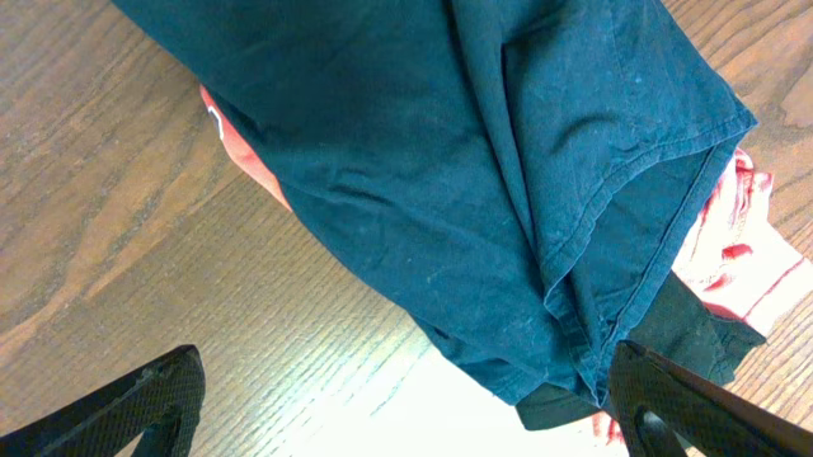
Operator: How much up or down, in gripper terms, separates the jaws' aim from the navy cloth garment at [492, 137]?
Robot: Up 2.4 centimetres
Operator: How far must you still advance to be level with the navy cloth garment at [492, 137]?
Robot: 14.4 centimetres
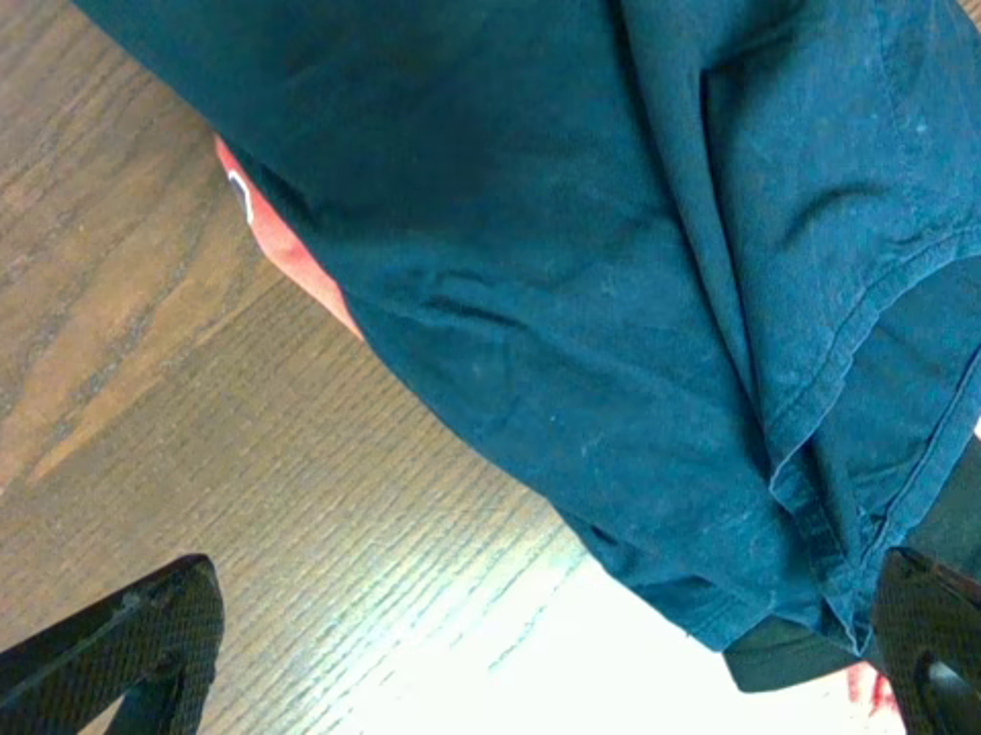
Operator: How much up or down, in gripper terms, separates the jaws' aim from the navy cloth garment at [691, 223]?
Robot: Up 2.4 centimetres
Operator: How far must you still advance to be level with the navy cloth garment at [691, 223]?
Robot: 14.2 centimetres
